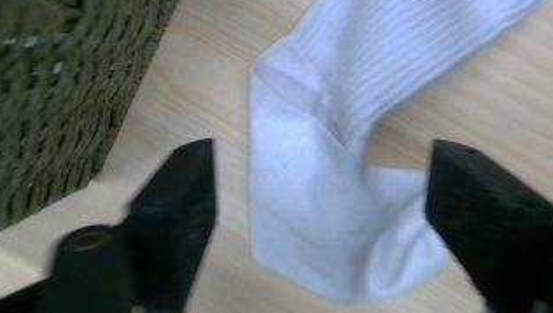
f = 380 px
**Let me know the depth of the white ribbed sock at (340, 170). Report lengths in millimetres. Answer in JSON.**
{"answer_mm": 168}

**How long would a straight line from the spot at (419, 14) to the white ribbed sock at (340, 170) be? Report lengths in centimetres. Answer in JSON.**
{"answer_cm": 7.4}

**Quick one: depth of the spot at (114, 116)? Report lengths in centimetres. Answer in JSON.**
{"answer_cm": 18.5}

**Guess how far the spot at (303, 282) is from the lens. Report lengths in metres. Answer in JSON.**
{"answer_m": 0.196}

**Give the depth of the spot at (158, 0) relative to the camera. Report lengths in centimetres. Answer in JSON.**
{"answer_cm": 16.5}

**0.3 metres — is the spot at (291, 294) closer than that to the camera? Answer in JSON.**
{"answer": true}

